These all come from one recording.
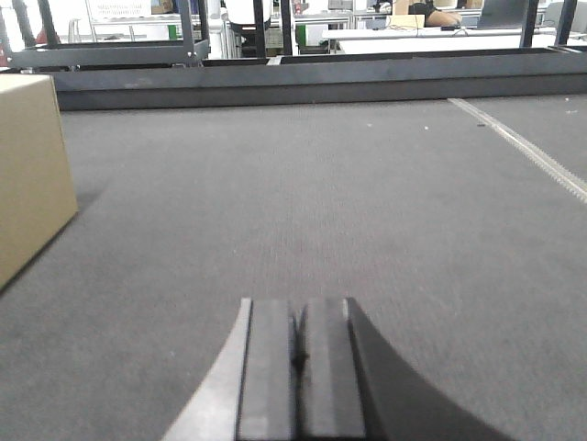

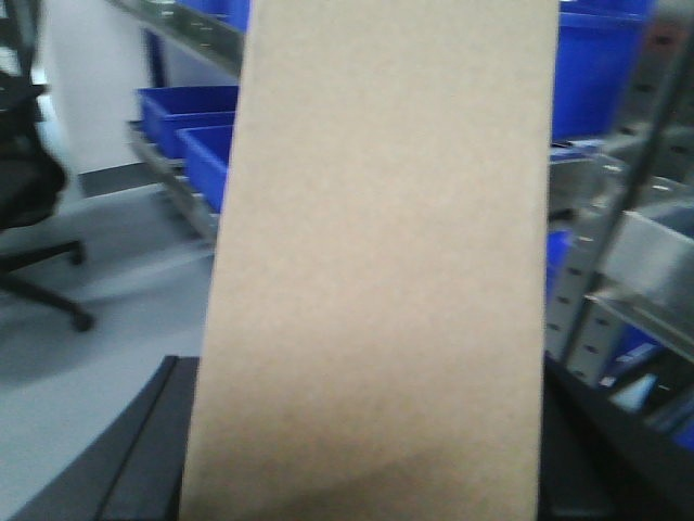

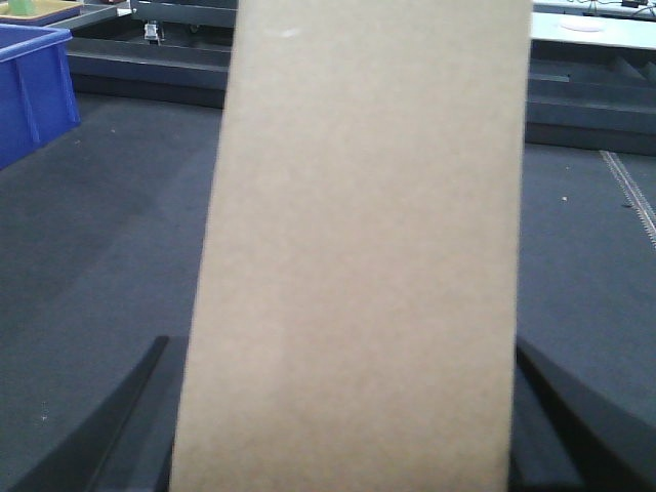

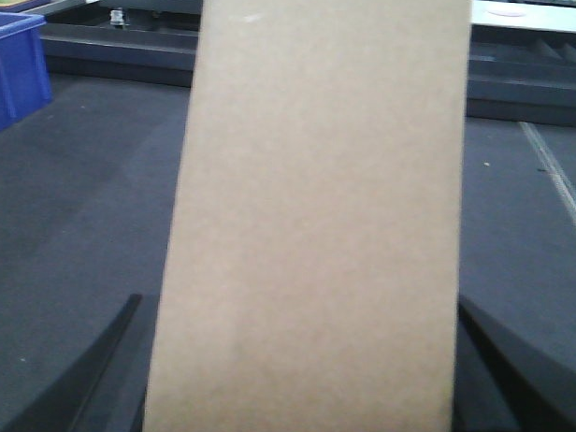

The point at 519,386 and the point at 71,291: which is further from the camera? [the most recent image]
The point at 71,291.

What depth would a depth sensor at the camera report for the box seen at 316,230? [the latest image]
82 millimeters.

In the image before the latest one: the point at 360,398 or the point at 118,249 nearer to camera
The point at 360,398.

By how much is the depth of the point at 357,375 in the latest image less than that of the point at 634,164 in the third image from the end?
495 millimeters.

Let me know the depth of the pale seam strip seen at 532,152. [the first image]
631 millimeters.

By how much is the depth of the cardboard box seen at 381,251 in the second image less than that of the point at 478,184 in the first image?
469 millimeters.

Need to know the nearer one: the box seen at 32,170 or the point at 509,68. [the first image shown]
The box seen at 32,170.

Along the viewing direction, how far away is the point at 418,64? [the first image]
923 millimeters.

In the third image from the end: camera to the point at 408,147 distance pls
82 millimeters.

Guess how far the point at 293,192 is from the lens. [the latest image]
82 millimeters.

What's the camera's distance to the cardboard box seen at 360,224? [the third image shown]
78 millimeters.

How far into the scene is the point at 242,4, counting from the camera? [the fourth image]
85 millimeters.

